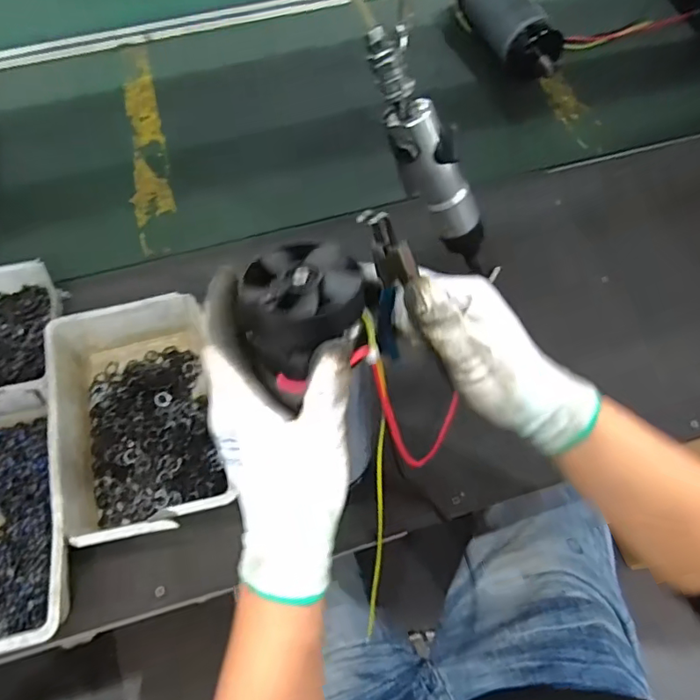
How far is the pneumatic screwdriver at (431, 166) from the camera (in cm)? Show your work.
Opposite edges: (381, 25), (471, 271)
Physical span parallel to the image plane ≈ 22.2 cm
Span in pixels = √((471 - 381)² + (271 - 25)²) = 262 px
Focal length ≈ 540 px
Depth = focal length · physical span / span in pixels = 540 · 22.2 / 262 = 45.8 cm
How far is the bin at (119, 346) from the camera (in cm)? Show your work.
Opposite edges: (110, 306), (153, 532)
Physical span parallel to the image plane ≈ 20.3 cm
Span in pixels = √((153 - 110)² + (532 - 306)²) = 230 px
Depth = focal length · physical span / span in pixels = 540 · 20.3 / 230 = 47.7 cm
